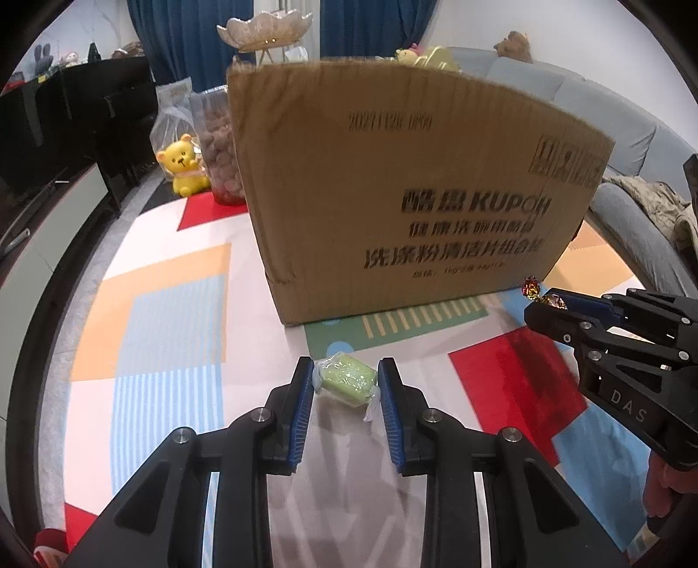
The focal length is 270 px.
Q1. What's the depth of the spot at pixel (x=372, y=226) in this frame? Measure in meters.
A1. 0.124 m

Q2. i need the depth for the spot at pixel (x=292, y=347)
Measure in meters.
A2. 0.168 m

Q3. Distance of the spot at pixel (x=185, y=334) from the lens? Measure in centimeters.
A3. 17.3 cm

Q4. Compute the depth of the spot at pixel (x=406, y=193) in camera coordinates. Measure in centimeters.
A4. 11.3 cm

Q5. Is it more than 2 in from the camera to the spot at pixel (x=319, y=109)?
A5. yep

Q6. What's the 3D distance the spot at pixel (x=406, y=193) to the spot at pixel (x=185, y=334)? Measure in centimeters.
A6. 17.5 cm

